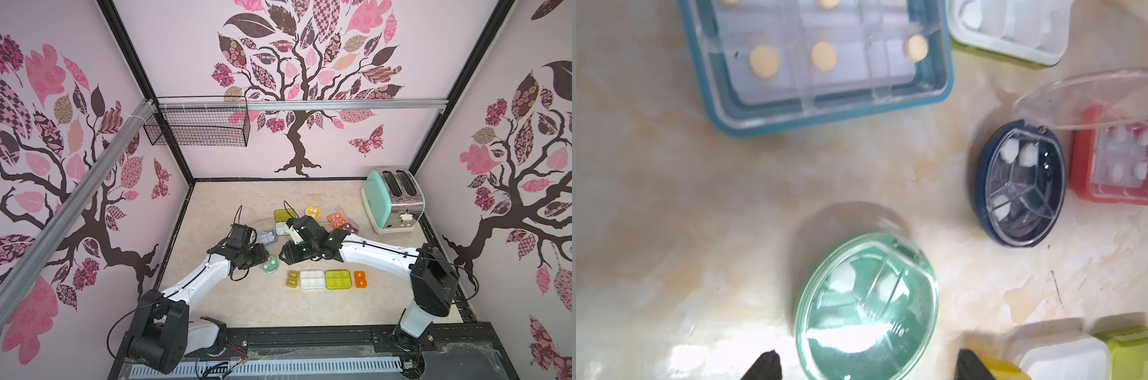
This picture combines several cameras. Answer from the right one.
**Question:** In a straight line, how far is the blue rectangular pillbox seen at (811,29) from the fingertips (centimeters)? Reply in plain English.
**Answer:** The separation between the fingertips and the blue rectangular pillbox seen at (811,29) measures 12.4 cm.

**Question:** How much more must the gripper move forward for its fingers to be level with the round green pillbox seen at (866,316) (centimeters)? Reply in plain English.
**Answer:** The round green pillbox seen at (866,316) lies ahead of the gripper tips, along the gripper axis, by 4.8 cm.

